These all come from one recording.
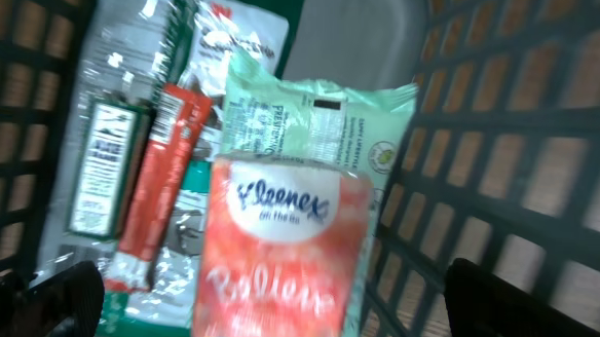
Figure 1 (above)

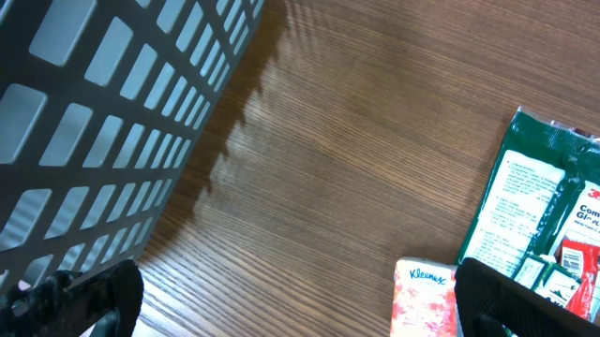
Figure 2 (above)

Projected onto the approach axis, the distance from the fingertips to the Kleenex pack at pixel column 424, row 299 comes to 114 millimeters.
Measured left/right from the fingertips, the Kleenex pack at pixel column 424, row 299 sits 107 millimeters to the right.
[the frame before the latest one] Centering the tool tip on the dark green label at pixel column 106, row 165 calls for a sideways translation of 105 millimeters to the left.
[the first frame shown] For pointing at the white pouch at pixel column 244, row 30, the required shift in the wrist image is up.
